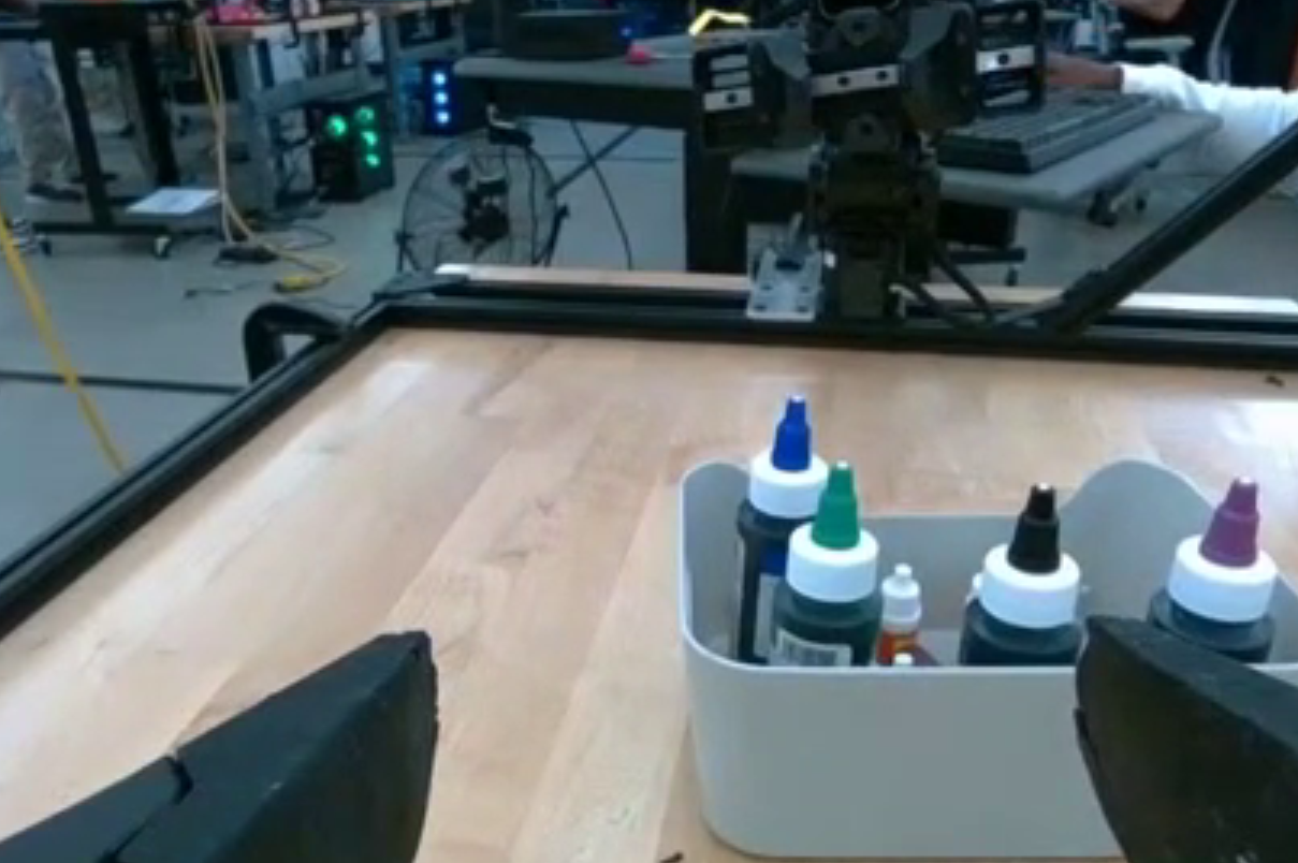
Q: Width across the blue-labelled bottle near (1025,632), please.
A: roughly 0.028 m
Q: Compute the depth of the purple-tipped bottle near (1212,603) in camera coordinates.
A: Its depth is about 0.293 m.
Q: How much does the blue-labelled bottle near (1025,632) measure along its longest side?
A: Best guess, 0.043 m.
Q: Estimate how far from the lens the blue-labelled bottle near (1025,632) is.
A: 0.298 m, roughly.
